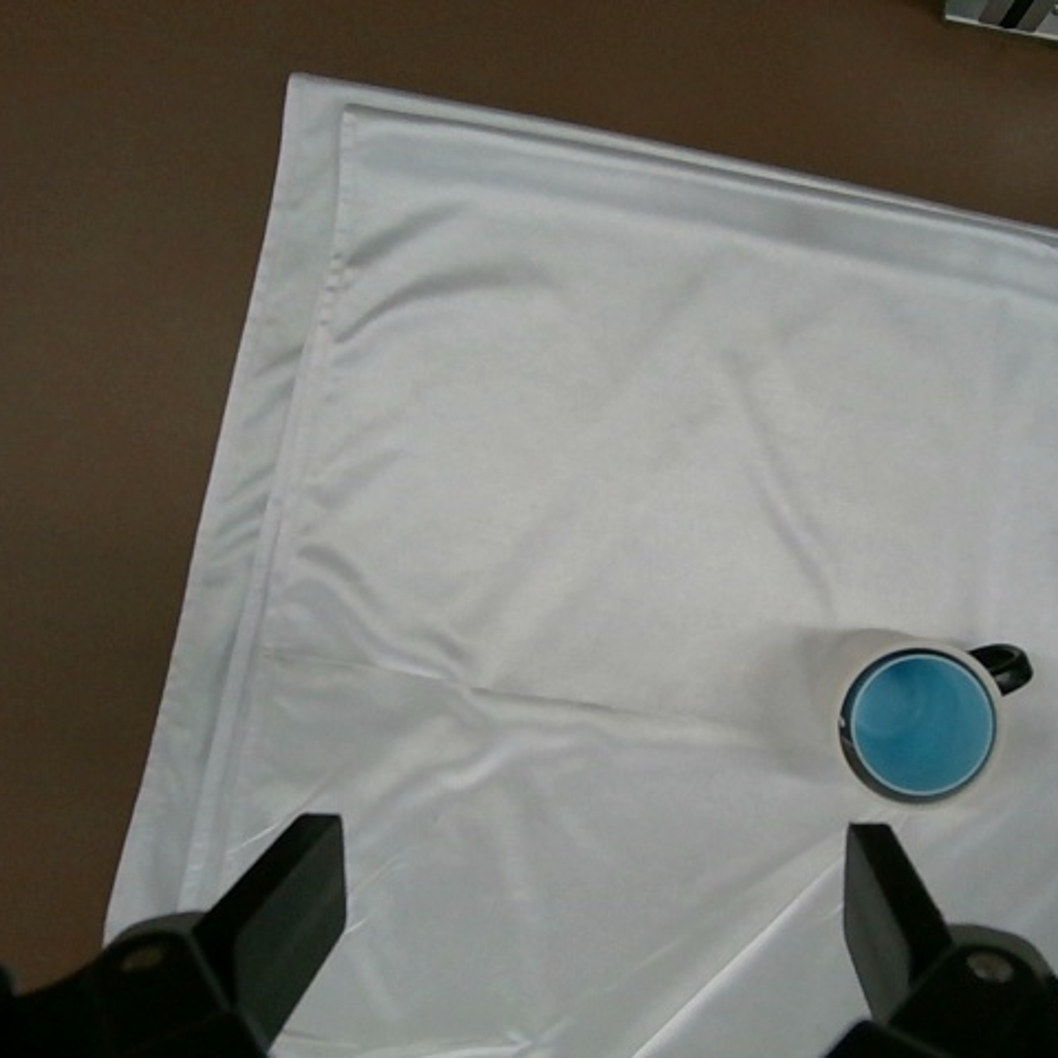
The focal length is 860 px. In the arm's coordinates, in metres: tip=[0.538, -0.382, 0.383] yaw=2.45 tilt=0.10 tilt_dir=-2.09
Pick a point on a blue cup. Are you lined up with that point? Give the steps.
Blue cup: pixel (918, 728)
Where the gripper would land: (647, 643)
Error right in the image ≈ 0.151 m
Error up in the image ≈ -0.041 m
Image right, in the arm's axes = (cos(yaw), sin(yaw)) = (cos(2.45), sin(2.45)) = (-0.770, 0.638)
Image up, in the arm's axes = (-sin(yaw), cos(yaw)) = (-0.638, -0.770)
Move = error right × image right + error up × image up = 0.151 × (-0.770, 0.638) + (-0.041) × (-0.638, -0.770) = (-0.090, 0.128) m
New position = tip + move = (0.538, -0.382) + (-0.090, 0.128) = (0.448, -0.254) m
Length of the move = √((-0.090)² + 0.128²) = 0.156 m
Lined up (within 0.02 m)? 0.156 ≥ 0.02, so no
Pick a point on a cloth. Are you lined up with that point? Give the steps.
Cloth: pixel (600, 441)
Where the gripper would land: (647, 643)
Error right in the image ≈ -0.028 m
Error up in the image ≈ 0.129 m
Image right, in the arm's axes = (cos(yaw), sin(yaw)) = (cos(2.45), sin(2.45)) = (-0.770, 0.638)
Image up, in the arm's axes = (-sin(yaw), cos(yaw)) = (-0.638, -0.770)
Move = error right × image right + error up × image up = -0.028 × (-0.770, 0.638) + 0.129 × (-0.638, -0.770) = (-0.061, -0.117) m
New position = tip + move = (0.538, -0.382) + (-0.061, -0.117) = (0.477, -0.499) m
Length of the move = √((-0.061)² + (-0.117)²) = 0.132 m
Lined up (within 0.02 m)? 0.132 ≥ 0.02, so no
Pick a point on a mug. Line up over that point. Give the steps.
Mug: pixel (851, 691)
Where the gripper would land: (647, 643)
Error right in the image ≈ 0.111 m
Error up in the image ≈ -0.017 m
Image right, in the arm's axes = (cos(yaw), sin(yaw)) = (cos(2.45), sin(2.45)) = (-0.770, 0.638)
Image up, in the arm's axes = (-sin(yaw), cos(yaw)) = (-0.638, -0.770)
Move = error right × image right + error up × image up = 0.111 × (-0.770, 0.638) + (-0.017) × (-0.638, -0.770) = (-0.075, 0.084) m
New position = tip + move = (0.538, -0.382) + (-0.075, 0.084) = (0.463, -0.298) m
Length of the move = √((-0.075)² + 0.084²) = 0.113 m
Lined up to begin with (within 0.02 m)? 0.113 ≥ 0.02, so no
